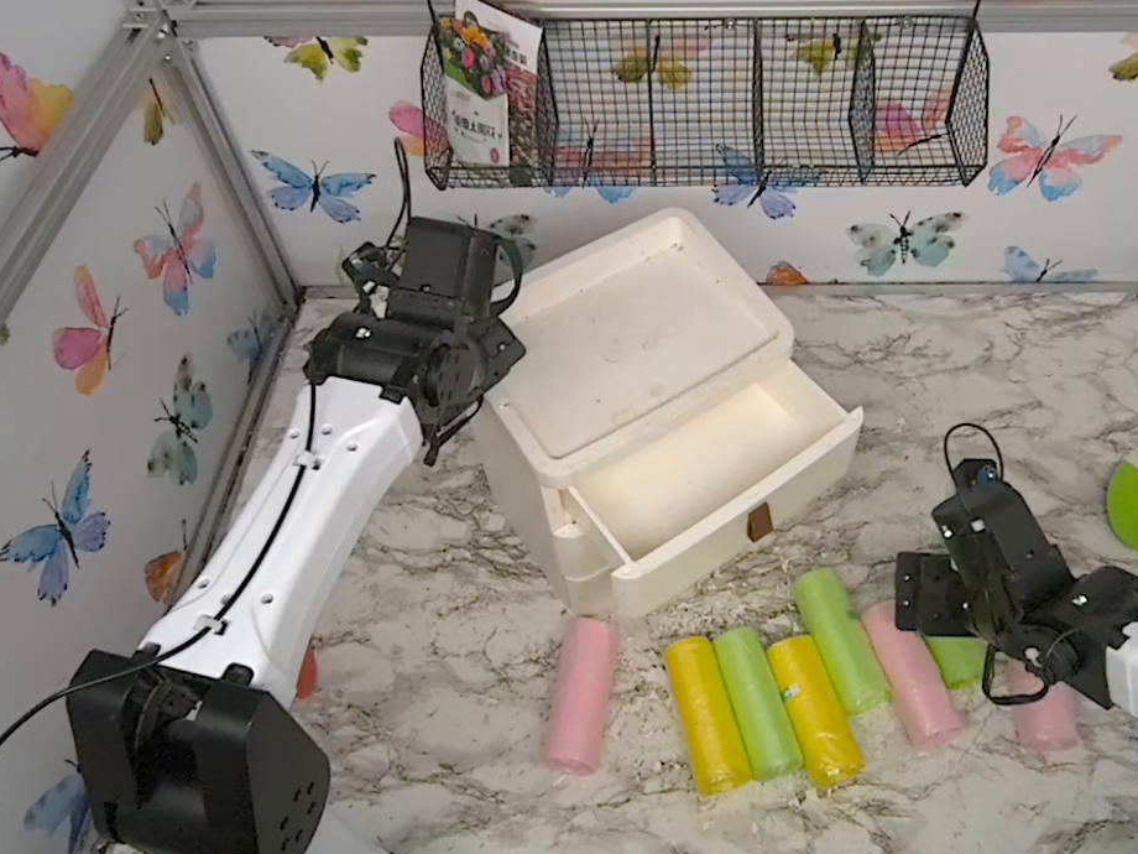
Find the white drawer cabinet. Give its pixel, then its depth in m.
(653, 400), 0.812 m
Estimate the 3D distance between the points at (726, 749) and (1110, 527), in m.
0.490
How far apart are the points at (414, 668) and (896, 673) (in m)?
0.462
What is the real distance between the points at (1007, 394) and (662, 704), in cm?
56.2
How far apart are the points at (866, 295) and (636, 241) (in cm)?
44.1
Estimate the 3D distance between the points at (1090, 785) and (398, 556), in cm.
71.0
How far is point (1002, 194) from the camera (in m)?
1.168
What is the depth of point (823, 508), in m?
1.025
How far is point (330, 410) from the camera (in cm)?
52.8
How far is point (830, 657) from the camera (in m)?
0.885
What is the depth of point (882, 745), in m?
0.862
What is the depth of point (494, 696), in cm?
89.1
